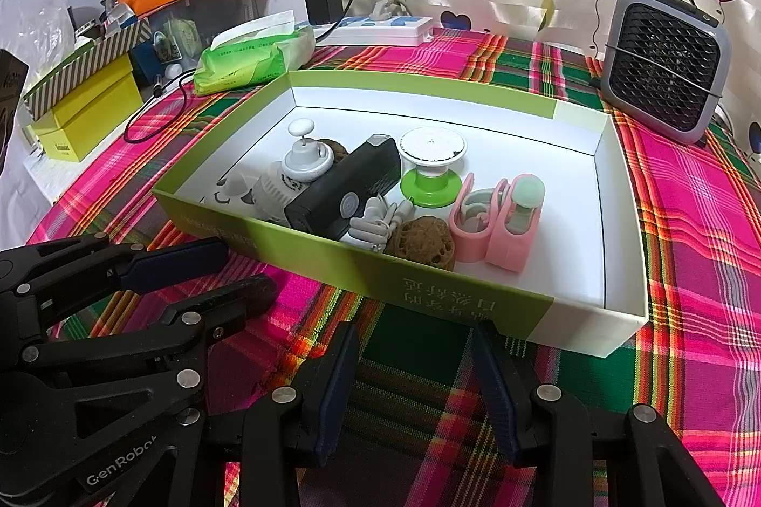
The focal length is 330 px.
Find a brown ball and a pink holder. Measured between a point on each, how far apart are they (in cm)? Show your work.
Brown ball: pixel (424, 239), depth ~ 12.7 cm
Pink holder: pixel (472, 244), depth ~ 13.5 cm
Difference across the image ~ 2.0 cm
Depth difference = 13.5 - 12.7 = 0.8 cm
Distance = sqrt(difference across the image**2 + depth difference**2) = sqrt(2.0**2 + 0.8**2) = 2.2 cm
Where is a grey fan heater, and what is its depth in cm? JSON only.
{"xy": [652, 64], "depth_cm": 20.0}
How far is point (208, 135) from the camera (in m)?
0.17
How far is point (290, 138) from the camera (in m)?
0.22
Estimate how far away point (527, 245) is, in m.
0.13
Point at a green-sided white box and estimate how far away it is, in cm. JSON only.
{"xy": [580, 293], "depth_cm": 13.6}
